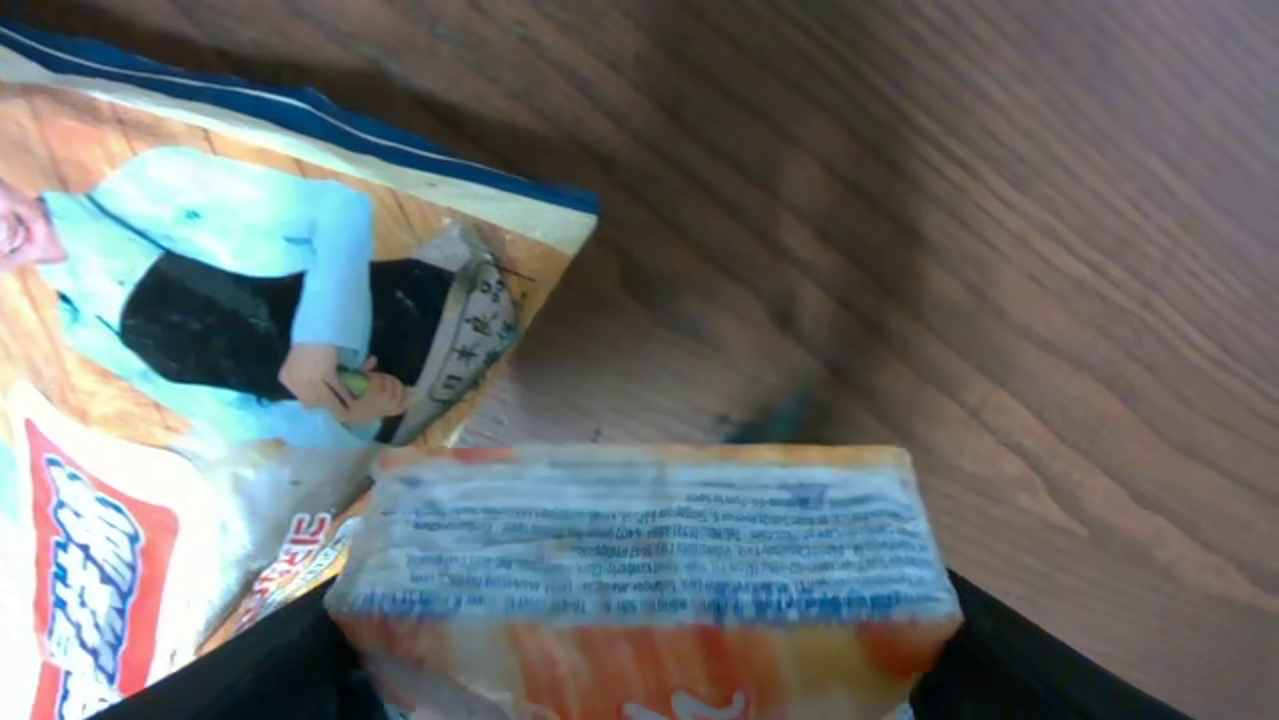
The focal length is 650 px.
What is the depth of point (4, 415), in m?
0.11
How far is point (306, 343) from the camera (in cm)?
10.6
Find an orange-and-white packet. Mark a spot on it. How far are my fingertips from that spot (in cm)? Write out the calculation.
Where the fingertips would meet: at (638, 591), depth: about 9.5 cm
Orange-and-white packet: at (640, 551), depth: about 7.4 cm
Ahead = object depth - fingertip depth = 7.4 - 9.5 = -2.1 cm
Right of the fingertips: about 0.0 cm
Down from the fingertips: about -1.2 cm
Total distance = sqrt(ahead^2 + right^2 + down^2) = sqrt((-2.1)^2 + 0.0^2 + (-1.2)^2) = 2.4 cm
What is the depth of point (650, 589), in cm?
7.1
